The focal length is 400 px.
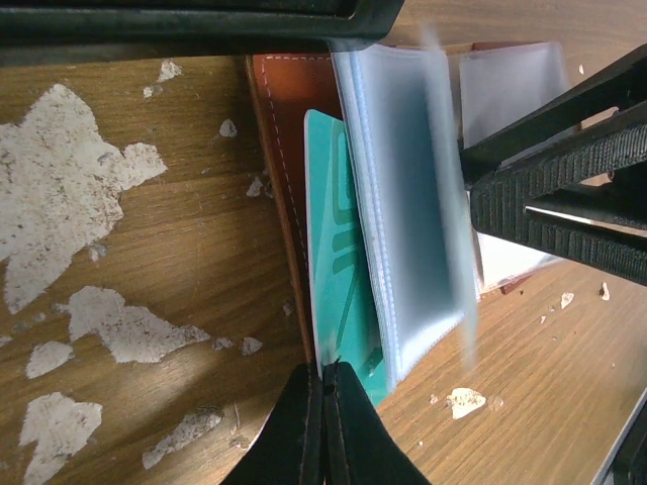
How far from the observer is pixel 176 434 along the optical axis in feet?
0.305

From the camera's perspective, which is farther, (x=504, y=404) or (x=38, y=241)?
(x=504, y=404)

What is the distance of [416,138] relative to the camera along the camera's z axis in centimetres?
13.3

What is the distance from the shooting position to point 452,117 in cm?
15.2

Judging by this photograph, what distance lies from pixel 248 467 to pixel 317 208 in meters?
0.056

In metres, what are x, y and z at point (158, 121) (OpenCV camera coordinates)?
(-0.037, -0.028, 0.089)

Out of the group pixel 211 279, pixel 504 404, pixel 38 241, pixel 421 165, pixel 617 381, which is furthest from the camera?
pixel 617 381

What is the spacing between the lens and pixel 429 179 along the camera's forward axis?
0.140 meters

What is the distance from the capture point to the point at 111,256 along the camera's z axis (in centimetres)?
8.4

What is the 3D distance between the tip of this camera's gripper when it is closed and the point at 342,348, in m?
0.013

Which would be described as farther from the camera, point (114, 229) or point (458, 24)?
point (458, 24)

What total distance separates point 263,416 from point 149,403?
0.103ft

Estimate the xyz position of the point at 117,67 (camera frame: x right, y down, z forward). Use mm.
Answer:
(-43, -38, 83)

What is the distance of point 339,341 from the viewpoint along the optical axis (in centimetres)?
10.3

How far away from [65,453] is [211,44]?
84mm

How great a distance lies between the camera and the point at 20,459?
75mm

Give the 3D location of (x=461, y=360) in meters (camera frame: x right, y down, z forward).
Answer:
(0.059, 0.048, 0.166)

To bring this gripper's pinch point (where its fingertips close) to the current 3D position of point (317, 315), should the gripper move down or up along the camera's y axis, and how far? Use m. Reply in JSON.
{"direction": "up", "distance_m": 0.018}

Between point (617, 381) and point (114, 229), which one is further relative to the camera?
point (617, 381)

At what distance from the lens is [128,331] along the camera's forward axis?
0.086m

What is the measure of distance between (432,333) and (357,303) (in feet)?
0.140

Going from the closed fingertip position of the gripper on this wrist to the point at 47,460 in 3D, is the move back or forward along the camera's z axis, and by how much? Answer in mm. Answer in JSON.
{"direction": "back", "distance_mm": 18}

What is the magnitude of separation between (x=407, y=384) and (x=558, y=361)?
136 millimetres

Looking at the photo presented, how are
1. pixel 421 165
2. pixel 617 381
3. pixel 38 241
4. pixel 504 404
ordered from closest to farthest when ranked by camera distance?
pixel 38 241 < pixel 421 165 < pixel 504 404 < pixel 617 381

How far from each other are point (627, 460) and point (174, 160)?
380 millimetres

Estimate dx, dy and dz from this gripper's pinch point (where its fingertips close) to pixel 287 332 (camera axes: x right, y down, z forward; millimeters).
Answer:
(-10, -10, 16)

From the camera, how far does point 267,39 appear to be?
0.070 m
